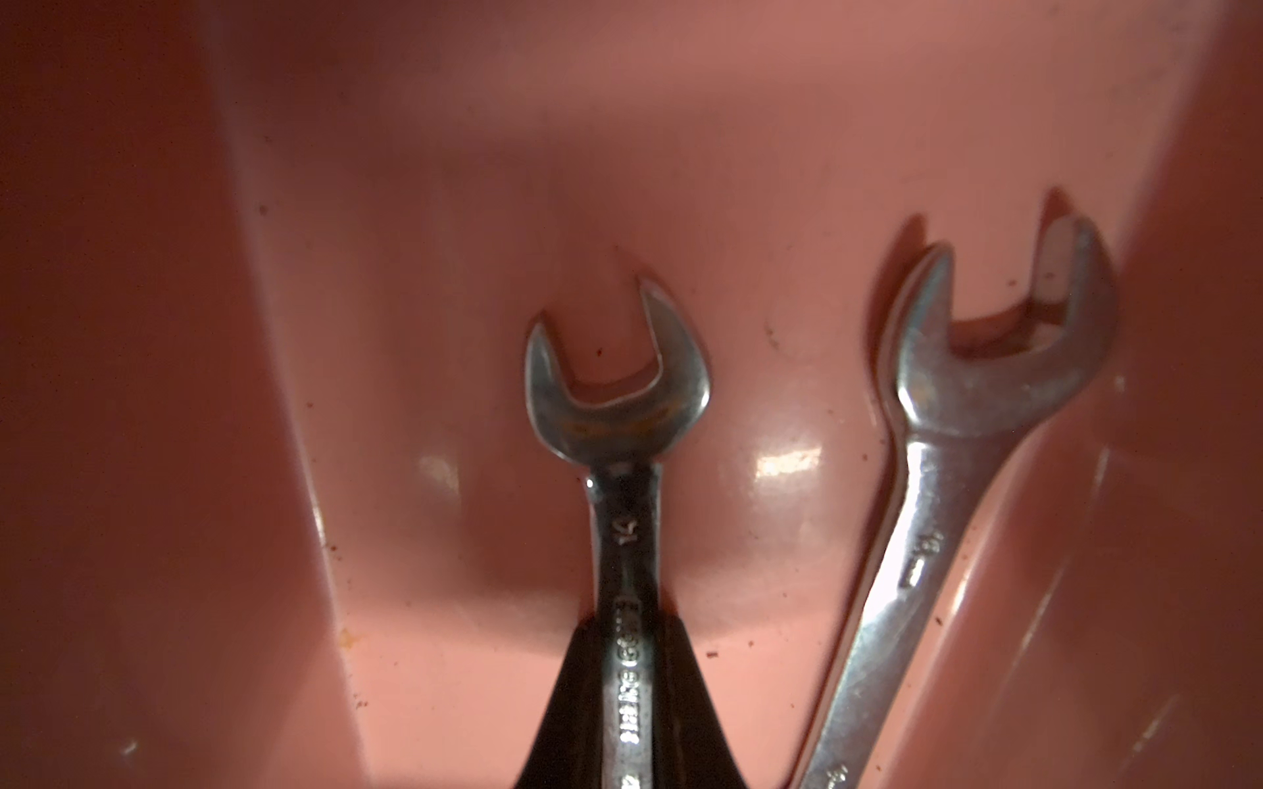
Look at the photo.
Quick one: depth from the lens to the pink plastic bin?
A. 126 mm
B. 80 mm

B

